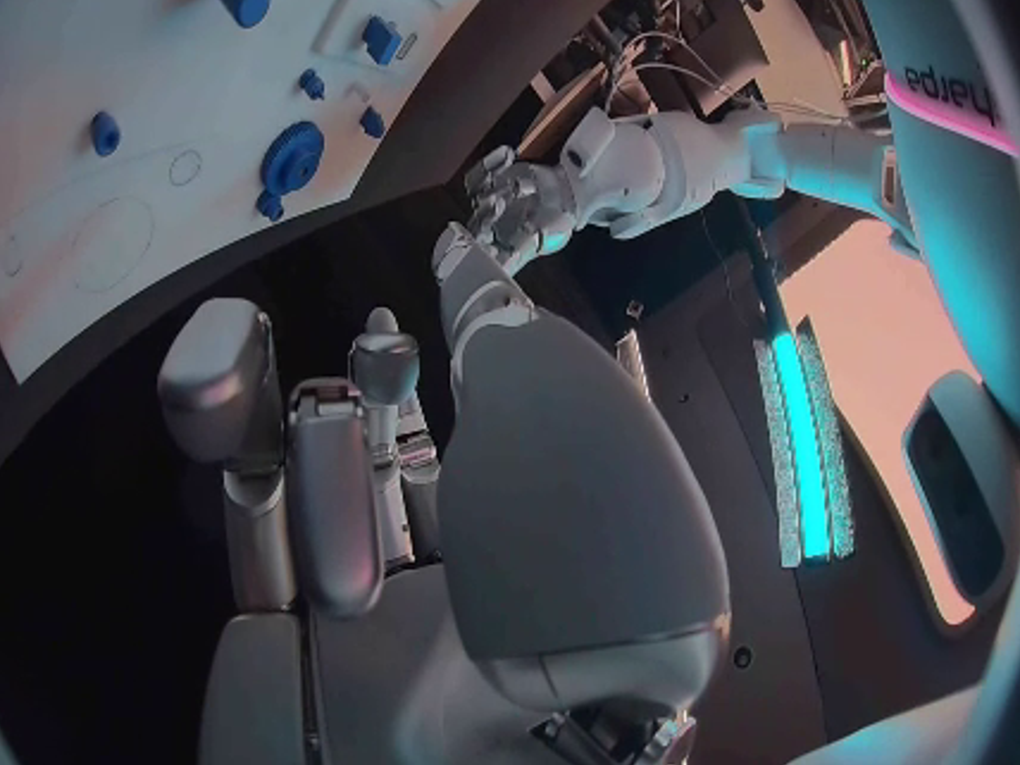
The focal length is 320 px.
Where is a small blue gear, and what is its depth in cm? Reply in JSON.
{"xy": [291, 158], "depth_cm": 21.7}
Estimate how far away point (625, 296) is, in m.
2.817
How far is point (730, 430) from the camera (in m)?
1.475
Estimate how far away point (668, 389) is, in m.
2.059
